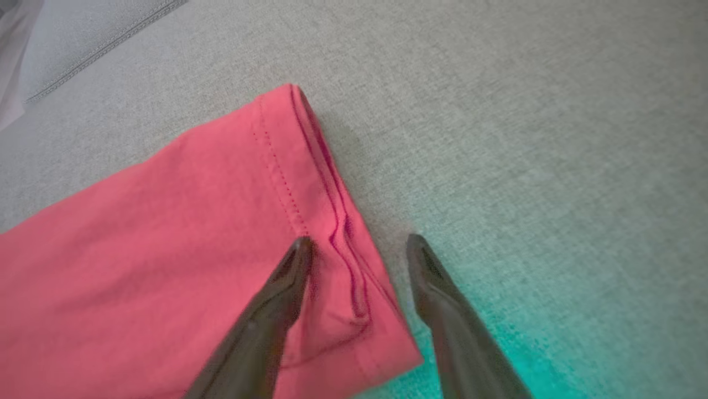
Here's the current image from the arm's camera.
1. Work out how much farther point (x=73, y=91) lies from the camera than point (x=656, y=142) does. Reply in plain English.
That's about 107 mm.
2. What is the direct line distance between point (x=194, y=14) and point (x=656, y=142)? Reply in plain English.
It's about 259 mm.
3. depth from camera for point (x=70, y=111)
Reply in plain English.
Maybe 177 mm.
4. Depth reading at point (x=194, y=14)? Reply in plain English.
Roughly 183 mm from the viewpoint.
5. Let me know the depth of point (x=203, y=20). Reply in plain English.
It's 176 mm away.
6. Tell me the distance between the camera and point (x=115, y=65). Reply in plain English.
The camera is 184 mm from point (x=115, y=65).
7. Quick sanity check: point (x=219, y=18) more than 280 mm out from the camera? Reply YES or NO.
NO
8. Give an estimate of the distance between point (x=203, y=20) and point (x=73, y=91). Reply in plain English.
It comes to 113 mm.
